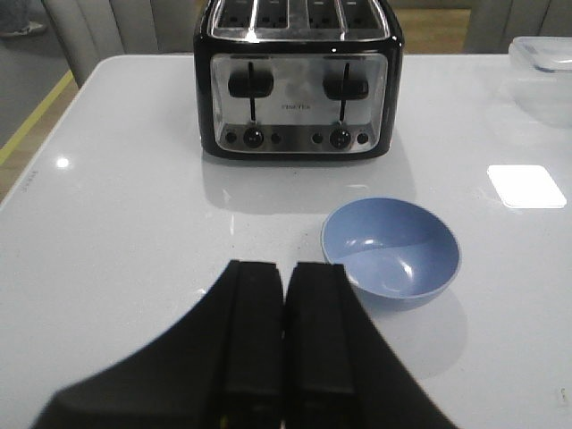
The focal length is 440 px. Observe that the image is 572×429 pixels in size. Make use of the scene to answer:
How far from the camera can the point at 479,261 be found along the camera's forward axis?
48.6 centimetres

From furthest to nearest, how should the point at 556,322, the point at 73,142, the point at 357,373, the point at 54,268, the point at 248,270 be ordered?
1. the point at 73,142
2. the point at 54,268
3. the point at 556,322
4. the point at 248,270
5. the point at 357,373

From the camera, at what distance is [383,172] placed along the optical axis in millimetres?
603

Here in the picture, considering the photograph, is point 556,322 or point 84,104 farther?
point 84,104

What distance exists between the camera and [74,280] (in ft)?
1.520

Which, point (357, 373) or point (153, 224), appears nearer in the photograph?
point (357, 373)

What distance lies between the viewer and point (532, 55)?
710mm

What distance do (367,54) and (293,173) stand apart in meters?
0.182

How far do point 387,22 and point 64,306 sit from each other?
488 mm

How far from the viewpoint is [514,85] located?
0.794 meters

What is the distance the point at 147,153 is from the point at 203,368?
59.8 centimetres

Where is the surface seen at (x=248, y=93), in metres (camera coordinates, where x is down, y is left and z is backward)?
(-0.120, 0.045, -0.518)

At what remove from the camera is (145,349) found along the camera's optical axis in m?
0.078

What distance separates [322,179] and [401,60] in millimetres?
178

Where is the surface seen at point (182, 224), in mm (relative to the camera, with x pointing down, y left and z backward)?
(36, 124, -525)

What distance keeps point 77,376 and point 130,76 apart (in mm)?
579

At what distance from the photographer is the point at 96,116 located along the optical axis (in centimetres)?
70.5

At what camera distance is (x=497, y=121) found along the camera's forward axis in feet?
2.306

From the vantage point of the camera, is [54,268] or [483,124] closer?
[54,268]

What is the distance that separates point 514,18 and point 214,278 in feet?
5.132

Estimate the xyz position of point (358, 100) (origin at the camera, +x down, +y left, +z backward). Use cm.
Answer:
(-11.8, -9.0, -54.9)

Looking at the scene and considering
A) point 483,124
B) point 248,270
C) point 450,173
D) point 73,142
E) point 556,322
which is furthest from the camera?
point 483,124

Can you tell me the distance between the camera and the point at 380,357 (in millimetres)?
80
